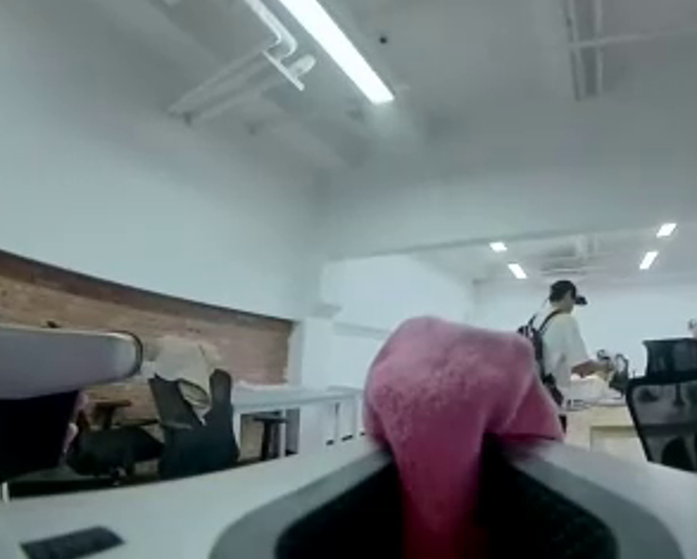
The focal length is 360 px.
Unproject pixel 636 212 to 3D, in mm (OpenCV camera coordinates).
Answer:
(2234, -517, 2196)

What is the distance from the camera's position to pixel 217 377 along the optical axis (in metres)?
2.265

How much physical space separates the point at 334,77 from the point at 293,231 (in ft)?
5.234

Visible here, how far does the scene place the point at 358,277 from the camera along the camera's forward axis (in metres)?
4.786

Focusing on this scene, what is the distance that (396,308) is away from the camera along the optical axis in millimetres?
5308

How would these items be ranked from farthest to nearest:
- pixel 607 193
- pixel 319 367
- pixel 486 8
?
pixel 319 367, pixel 607 193, pixel 486 8

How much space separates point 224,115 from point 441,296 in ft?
13.911

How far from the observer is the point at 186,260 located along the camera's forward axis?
2946mm

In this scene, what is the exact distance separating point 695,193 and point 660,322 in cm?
362.7

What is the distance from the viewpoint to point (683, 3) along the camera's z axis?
1413 mm

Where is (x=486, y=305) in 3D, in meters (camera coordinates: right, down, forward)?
(2.313, 0.472, 5.786)

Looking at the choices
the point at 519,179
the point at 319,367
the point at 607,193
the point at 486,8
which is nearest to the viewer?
the point at 486,8

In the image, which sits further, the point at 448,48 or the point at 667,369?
the point at 448,48

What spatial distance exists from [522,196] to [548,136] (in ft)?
2.018

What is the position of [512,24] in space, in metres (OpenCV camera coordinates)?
(1.112, -1.907, 2.092)

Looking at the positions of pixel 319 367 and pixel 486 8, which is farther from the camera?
pixel 319 367

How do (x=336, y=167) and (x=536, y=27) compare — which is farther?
(x=336, y=167)

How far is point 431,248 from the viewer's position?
3322mm

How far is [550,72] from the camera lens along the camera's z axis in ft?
7.652

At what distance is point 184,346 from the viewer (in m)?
2.195

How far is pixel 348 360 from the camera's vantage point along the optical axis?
180.04 inches

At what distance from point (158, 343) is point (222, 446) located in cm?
70.4

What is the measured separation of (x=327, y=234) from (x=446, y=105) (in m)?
1.837
